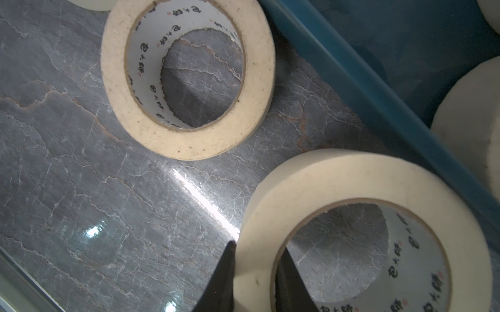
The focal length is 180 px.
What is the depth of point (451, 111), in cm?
11.7
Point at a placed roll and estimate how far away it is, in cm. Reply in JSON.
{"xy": [144, 25], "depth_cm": 11.7}
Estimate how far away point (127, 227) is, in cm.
17.0
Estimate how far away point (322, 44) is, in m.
0.072
